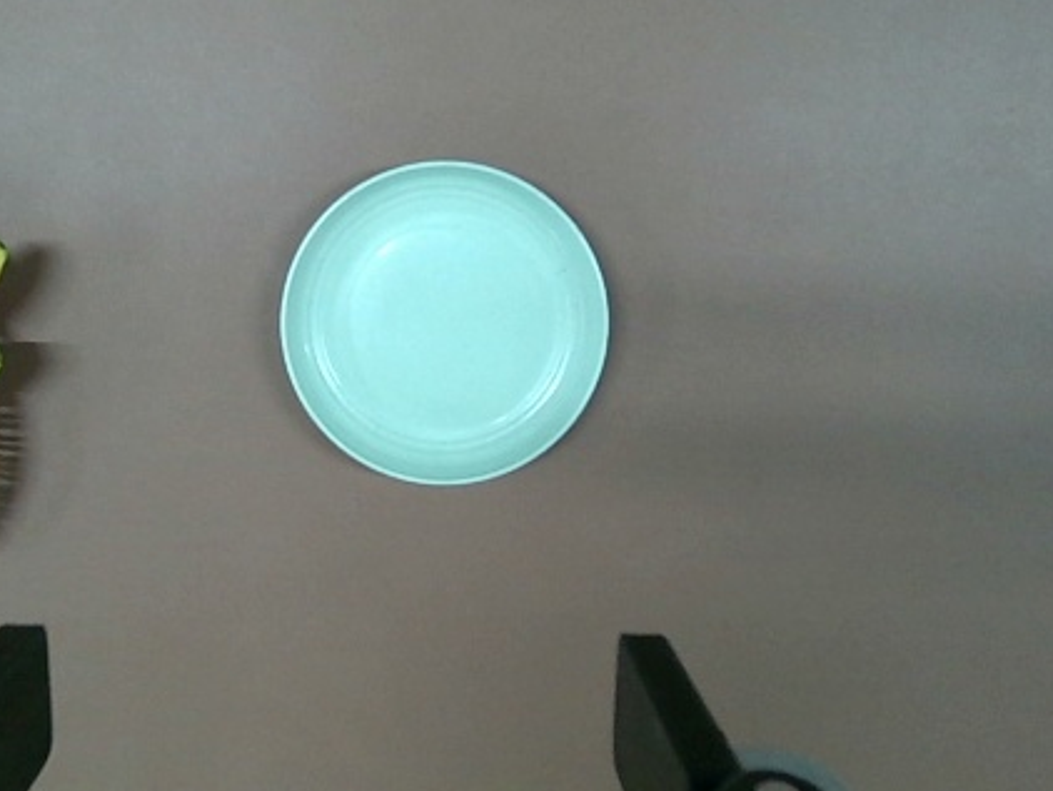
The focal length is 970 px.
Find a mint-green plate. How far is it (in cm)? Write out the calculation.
Pixel: (445, 300)
Edges: (280, 321), (607, 321)
Apparent span = 607 - 280 = 327 px
Actual span ≈ 19.9 cm
Distance from the camera = focal length × actual span / apparent span = 970 × 19.9 / 327 = 59.0 cm
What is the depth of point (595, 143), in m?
0.594
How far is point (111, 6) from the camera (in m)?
0.592
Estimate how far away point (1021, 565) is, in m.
0.622
